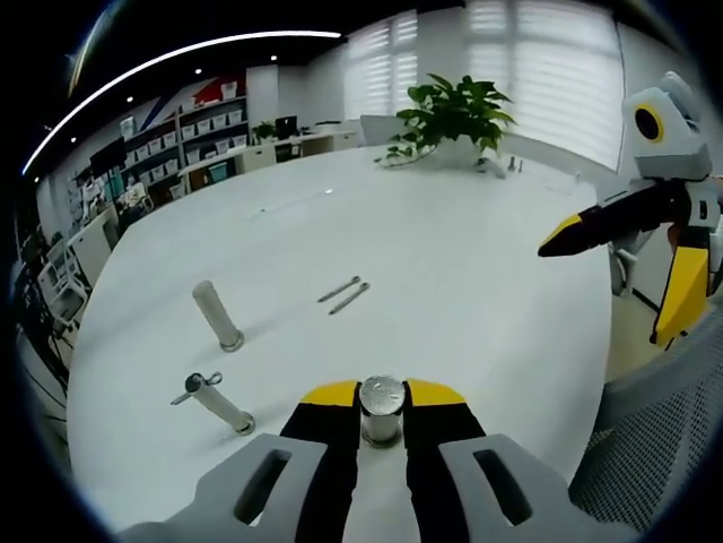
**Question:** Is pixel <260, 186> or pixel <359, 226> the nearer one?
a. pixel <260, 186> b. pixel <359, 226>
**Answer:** b

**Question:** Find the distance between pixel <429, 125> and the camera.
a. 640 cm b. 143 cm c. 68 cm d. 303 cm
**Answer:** c

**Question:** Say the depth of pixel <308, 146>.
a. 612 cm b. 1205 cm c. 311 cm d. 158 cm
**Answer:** c

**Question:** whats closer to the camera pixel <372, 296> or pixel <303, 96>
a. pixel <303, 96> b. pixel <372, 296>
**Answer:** b

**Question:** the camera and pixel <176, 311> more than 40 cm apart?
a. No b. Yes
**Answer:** a

